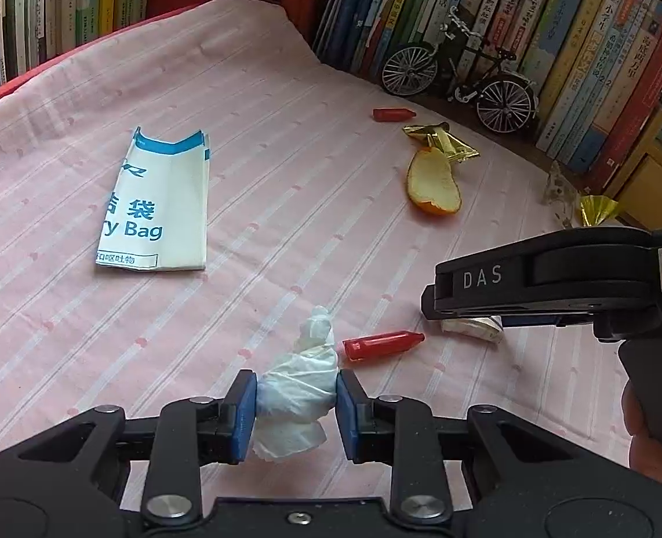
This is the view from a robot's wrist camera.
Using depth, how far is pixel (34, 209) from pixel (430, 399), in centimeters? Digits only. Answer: 26.0
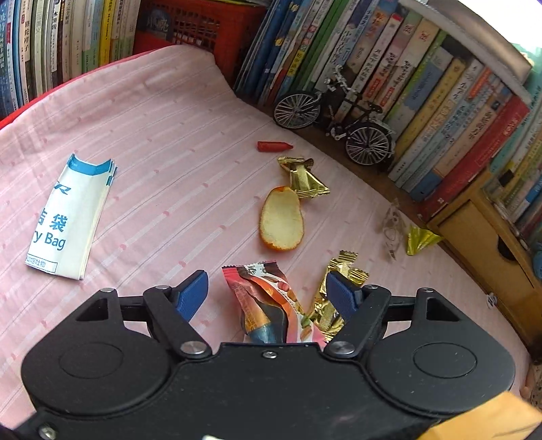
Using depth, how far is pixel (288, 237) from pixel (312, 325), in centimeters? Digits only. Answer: 8.6
